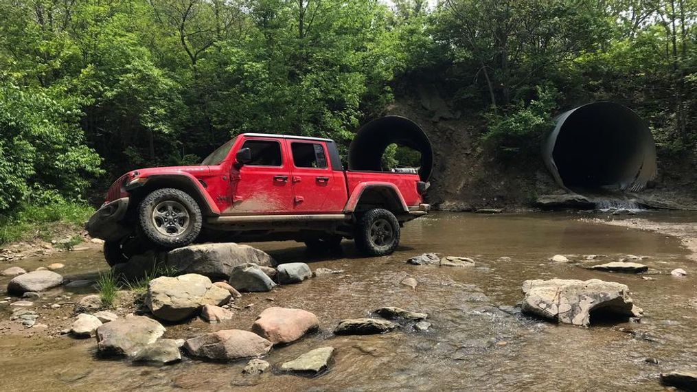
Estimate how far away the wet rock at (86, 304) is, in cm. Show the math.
Endpoints: (73, 310), (103, 303)
Real size ≈ 32.3 cm
Size in the image = √((103 − 73)² + (310 − 303)²) = 31 px
Focal length ≈ 400 px
Depth = focal length × real size ÷ size in the image = 400 × 32.3 ÷ 31 = 416.8 cm
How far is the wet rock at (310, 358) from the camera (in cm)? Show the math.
Endpoints: (281, 371), (334, 348)
Real size ≈ 39.3 cm
Size in the image = √((334 − 281)² + (371 − 348)²) = 58 px
Depth = focal length × real size ÷ size in the image = 400 × 39.3 ÷ 58 = 271.0 cm
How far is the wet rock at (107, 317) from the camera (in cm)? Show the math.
Endpoints: (92, 314), (118, 317)
Real size ≈ 25.6 cm
Size in the image = √((118 − 92)² + (317 − 314)²) = 26 px
Depth = focal length × real size ÷ size in the image = 400 × 25.6 ÷ 26 = 393.8 cm
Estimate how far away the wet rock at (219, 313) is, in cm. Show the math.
Endpoints: (201, 311), (232, 317)
Real size ≈ 31.7 cm
Size in the image = √((232 − 201)² + (317 − 311)²) = 32 px
Depth = focal length × real size ÷ size in the image = 400 × 31.7 ÷ 32 = 396.2 cm
